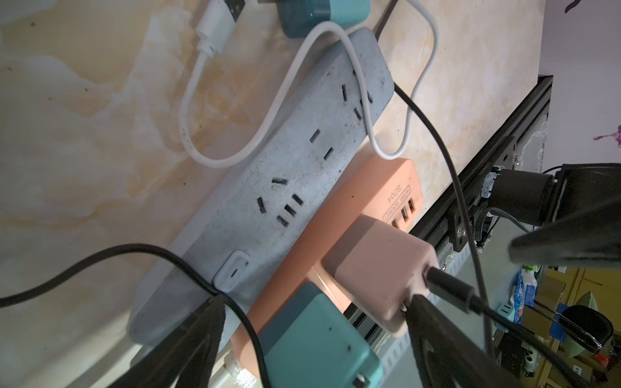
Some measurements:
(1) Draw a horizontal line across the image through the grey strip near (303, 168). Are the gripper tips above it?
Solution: No
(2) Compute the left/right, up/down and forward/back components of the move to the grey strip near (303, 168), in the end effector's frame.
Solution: Left 0.4 cm / up 4.7 cm / forward 3.9 cm
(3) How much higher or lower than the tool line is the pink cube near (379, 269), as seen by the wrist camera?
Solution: Up 0.9 cm
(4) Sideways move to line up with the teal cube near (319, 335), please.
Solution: Right 0.3 cm
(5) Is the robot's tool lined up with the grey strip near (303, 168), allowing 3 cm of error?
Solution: No
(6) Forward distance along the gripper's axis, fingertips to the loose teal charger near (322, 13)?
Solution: 6.3 cm
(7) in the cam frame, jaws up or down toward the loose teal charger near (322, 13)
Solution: Up
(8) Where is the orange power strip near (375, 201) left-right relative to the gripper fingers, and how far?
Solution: Right 4.2 cm
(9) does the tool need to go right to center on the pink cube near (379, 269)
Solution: Yes
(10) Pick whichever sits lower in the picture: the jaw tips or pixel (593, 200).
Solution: The jaw tips
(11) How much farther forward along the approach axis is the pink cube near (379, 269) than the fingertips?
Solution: 1.4 cm
